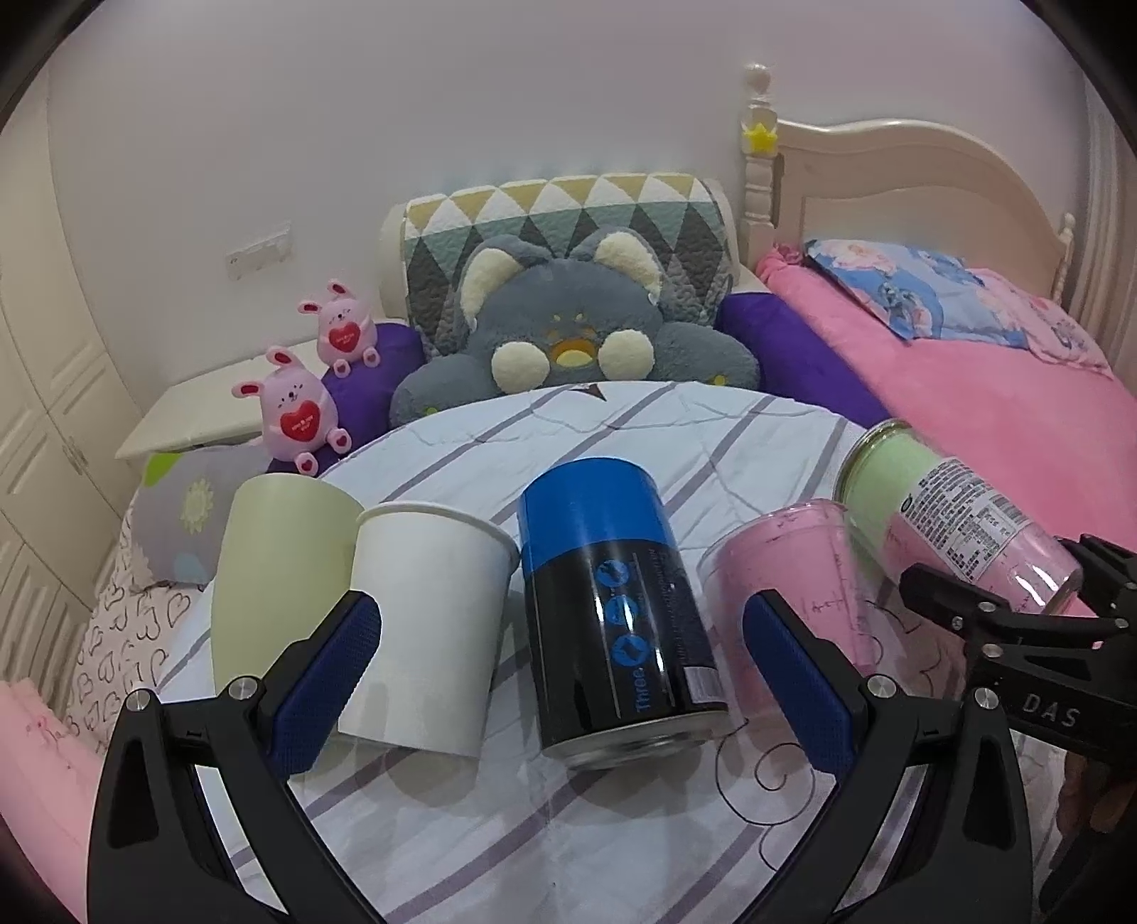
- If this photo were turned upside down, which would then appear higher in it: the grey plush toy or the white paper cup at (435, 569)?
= the white paper cup
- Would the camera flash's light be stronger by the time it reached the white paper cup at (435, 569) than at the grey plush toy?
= yes
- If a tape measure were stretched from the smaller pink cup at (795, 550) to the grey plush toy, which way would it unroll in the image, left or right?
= left
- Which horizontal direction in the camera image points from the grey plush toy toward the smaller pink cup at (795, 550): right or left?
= right
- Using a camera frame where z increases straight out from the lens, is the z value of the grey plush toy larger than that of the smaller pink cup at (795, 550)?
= yes
